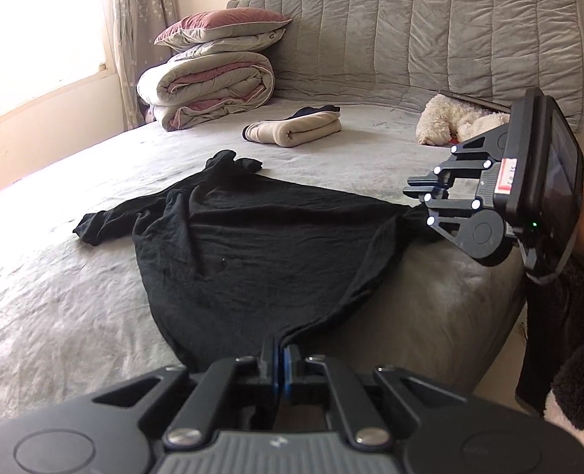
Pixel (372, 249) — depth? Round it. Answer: Roughly 12 in.
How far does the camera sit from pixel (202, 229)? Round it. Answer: Somewhere near 16 in.
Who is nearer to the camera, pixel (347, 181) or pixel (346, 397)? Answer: The nearer one is pixel (346, 397).
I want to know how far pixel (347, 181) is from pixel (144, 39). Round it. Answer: Straight line: 98 in.
